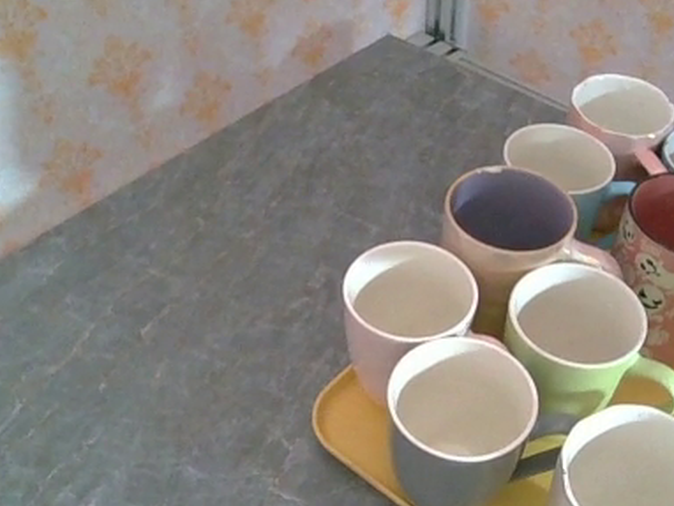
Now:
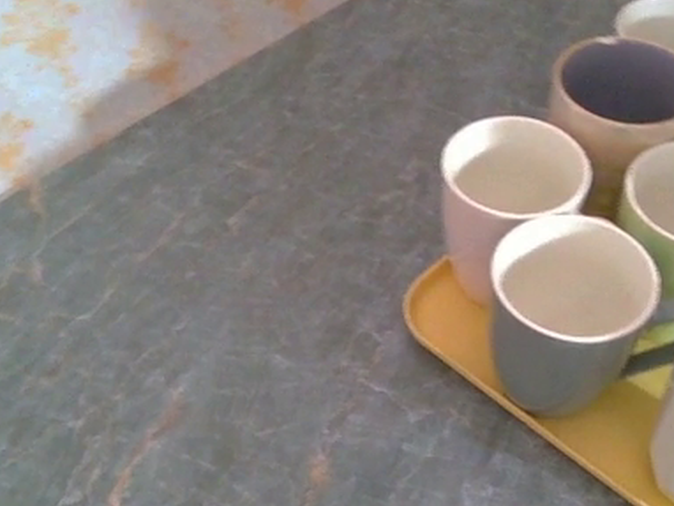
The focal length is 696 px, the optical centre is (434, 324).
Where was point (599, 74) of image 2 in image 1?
[485, 203]
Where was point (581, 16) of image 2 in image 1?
[479, 125]
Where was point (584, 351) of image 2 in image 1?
[473, 467]
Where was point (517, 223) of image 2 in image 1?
[411, 346]
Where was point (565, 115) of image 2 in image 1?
[456, 241]
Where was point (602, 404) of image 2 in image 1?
[498, 504]
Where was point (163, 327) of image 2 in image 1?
[73, 441]
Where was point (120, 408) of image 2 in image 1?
out of view
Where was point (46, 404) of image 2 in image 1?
out of view
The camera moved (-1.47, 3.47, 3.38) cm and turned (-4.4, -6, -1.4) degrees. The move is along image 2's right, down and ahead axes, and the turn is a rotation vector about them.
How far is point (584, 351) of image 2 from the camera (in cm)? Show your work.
In image 1: (473, 467)
Lens distortion: small
With the camera's turn undone = (473, 467) rotated by (4.4, 6, 1.4) degrees = (543, 415)
Disparity in y = 415 - 351 = 64 px
Pixels from centre = 415 - 324 = 91 px
Depth = (focal length · move down - pixels from centre · move ahead) / disparity = (696 · 3.47 - 91 · 3.38) / 64 = (2415.12 - 307.58) / 64 = 2107.54 / 64 = 32.9 cm
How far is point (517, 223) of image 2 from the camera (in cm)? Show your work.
In image 1: (411, 346)
Lens distortion: small
With the camera's turn undone = (411, 346) rotated by (4.4, 6, 1.4) degrees = (484, 293)
Disparity in y = 293 - 223 = 70 px
Pixels from centre = 293 - 324 = -31 px
Depth = (focal length · move down - pixels from centre · move ahead) / disparity = (696 · 3.47 - (-31) · 3.38) / 70 = (2415.12 - (-104.78)) / 70 = 2519.9 / 70 = 36.0 cm
